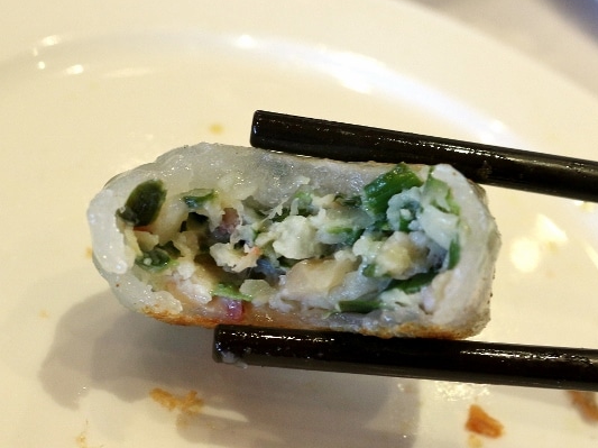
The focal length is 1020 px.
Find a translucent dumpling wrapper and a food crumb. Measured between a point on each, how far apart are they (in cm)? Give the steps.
Translucent dumpling wrapper: pixel (296, 241), depth ~ 13.8 cm
Food crumb: pixel (177, 401), depth ~ 15.3 cm
Gap in the image plane ~ 3.0 cm
Depth gap = 15.3 - 13.8 = 1.5 cm
Distance = sqrt(gap in the image plane**2 + depth gap**2) = sqrt(3.0**2 + 1.5**2) = 3.4 cm
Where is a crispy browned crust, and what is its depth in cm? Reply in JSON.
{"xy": [304, 325], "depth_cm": 14.1}
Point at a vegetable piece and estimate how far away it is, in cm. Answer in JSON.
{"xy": [388, 188], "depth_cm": 13.5}
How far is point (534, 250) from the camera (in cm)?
18.5
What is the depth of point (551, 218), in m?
0.191
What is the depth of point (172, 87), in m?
0.187
